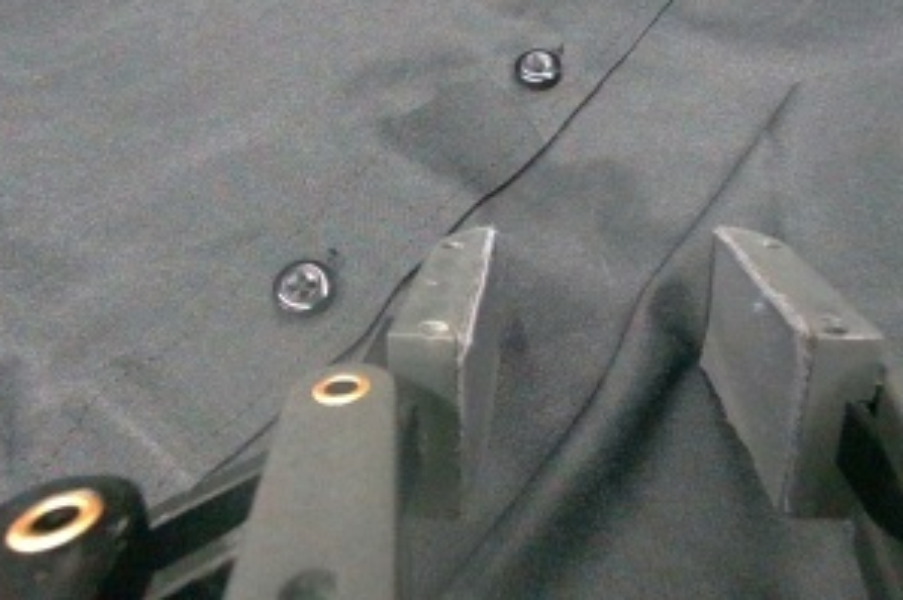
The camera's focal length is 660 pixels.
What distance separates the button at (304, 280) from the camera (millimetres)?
116
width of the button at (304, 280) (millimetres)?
10
